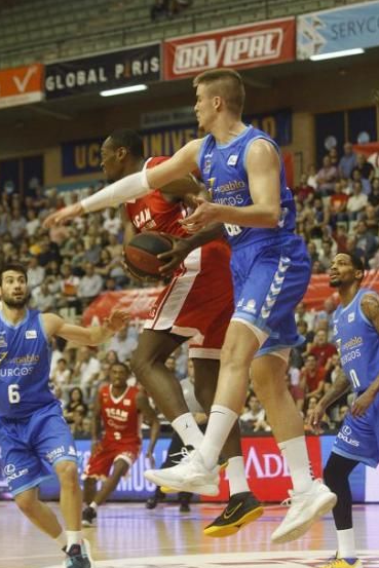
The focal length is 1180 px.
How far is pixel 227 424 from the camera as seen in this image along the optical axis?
594 centimetres

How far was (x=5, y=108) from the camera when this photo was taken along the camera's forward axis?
2768cm

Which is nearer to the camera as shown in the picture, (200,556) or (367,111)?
(200,556)

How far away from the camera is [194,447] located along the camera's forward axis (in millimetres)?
6668

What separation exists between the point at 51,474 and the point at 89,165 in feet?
74.7

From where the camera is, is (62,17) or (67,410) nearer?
(67,410)

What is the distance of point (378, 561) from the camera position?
27.5 feet

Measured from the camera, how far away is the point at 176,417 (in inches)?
270

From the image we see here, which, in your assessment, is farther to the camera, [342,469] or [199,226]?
[342,469]

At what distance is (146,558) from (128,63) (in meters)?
17.5

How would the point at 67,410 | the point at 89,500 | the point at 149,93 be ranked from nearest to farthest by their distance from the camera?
the point at 89,500
the point at 67,410
the point at 149,93

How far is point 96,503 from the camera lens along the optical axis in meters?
13.6

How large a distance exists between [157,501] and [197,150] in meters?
9.84

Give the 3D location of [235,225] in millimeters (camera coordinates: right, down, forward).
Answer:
(230, -292, 5871)

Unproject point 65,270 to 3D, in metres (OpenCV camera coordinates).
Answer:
(-2.42, -0.26, 22.92)

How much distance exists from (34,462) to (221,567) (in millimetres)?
1484

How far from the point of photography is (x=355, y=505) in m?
15.2

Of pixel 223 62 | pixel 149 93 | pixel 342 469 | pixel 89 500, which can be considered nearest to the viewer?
pixel 342 469

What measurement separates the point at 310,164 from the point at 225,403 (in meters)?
17.7

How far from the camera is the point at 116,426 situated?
47.4 ft

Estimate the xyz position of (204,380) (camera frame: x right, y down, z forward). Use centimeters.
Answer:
(9, 58, 711)

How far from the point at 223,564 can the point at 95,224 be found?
54.1 ft

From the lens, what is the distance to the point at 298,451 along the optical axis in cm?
645
